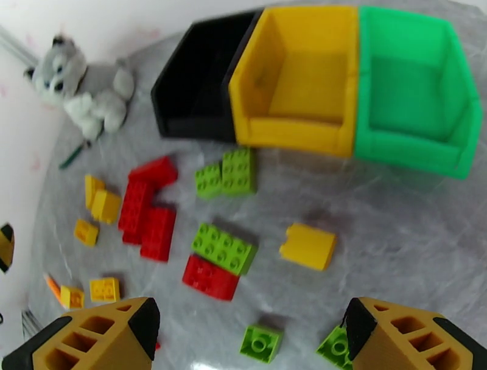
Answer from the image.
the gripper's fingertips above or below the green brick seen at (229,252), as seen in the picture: below
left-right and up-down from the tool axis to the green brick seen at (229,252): left 2.2 centimeters, down 8.5 centimeters
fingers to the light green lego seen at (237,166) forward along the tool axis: 19.4 centimeters
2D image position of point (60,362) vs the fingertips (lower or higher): lower
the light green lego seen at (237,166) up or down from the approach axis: down
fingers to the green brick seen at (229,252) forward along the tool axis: 13.2 centimeters
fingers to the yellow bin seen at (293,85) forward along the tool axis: 27.0 centimeters
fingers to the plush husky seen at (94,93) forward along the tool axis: 34.0 centimeters
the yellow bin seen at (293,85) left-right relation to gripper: right
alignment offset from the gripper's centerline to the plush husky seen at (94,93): left 27.5 centimeters, up 6.3 centimeters
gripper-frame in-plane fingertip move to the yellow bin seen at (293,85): right 5.2 centimeters, up 5.9 centimeters
